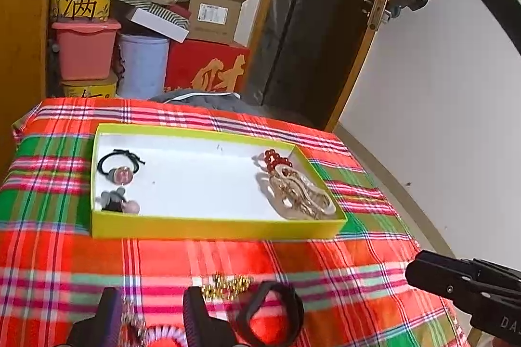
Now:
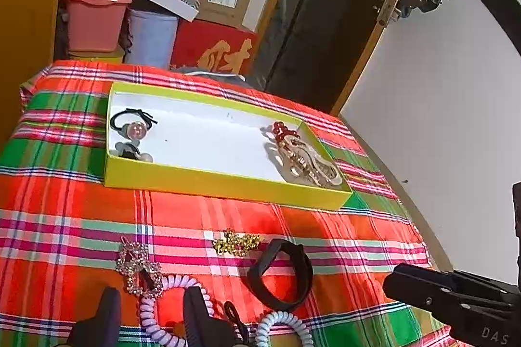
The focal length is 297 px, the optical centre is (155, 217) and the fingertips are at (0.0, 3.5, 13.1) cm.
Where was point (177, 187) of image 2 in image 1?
[165, 233]
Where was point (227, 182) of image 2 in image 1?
[216, 225]
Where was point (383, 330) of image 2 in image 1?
out of view
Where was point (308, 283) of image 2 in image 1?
[300, 321]
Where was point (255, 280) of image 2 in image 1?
[243, 325]
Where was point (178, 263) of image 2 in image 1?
[166, 312]
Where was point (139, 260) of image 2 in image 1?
[125, 314]
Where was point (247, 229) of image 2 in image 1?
[237, 271]
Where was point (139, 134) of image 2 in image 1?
[126, 180]
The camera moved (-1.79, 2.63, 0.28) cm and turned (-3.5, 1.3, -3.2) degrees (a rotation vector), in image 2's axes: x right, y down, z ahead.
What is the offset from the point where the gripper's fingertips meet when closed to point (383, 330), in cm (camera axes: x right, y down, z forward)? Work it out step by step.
Same point in image 1: out of view, so can't triangulate
Depth by eye ~ 21.5 cm
Right of the camera ~ 22.9 cm
Down from the camera ~ 11.3 cm
From the fingertips = (right, down, depth) - fingertips = (22.9, 11.3, 21.5) - (0.0, 3.5, 13.1) = (22.9, 7.8, 8.4) cm
If I closed now, would that point be between the fingertips? no
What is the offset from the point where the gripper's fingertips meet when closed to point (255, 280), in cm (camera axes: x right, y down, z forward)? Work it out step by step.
Same point in image 1: (243, 325)
Lens distortion: too large to triangulate
Depth by eye ~ 21.6 cm
Right of the camera ~ 7.7 cm
Down from the camera ~ 4.9 cm
From the fingertips = (right, down, depth) - fingertips = (7.7, 4.9, 21.6) - (0.0, 3.5, 13.1) = (7.7, 1.4, 8.5) cm
If I closed now, would that point be between the fingertips? no
